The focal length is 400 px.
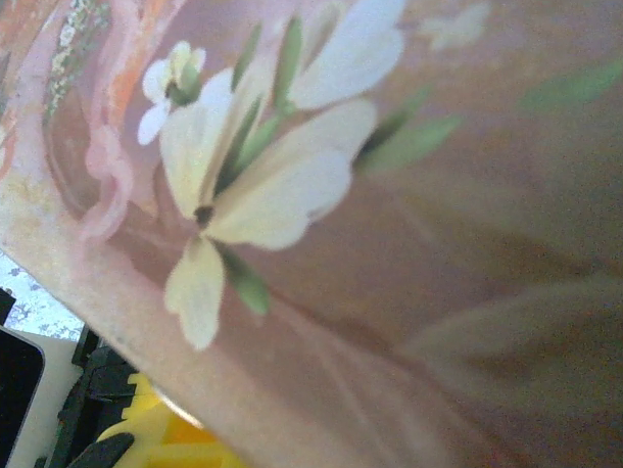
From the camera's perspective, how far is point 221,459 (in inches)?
2.29

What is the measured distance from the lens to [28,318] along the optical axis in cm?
55.2

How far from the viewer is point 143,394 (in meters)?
0.132

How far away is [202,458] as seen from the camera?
0.058 meters
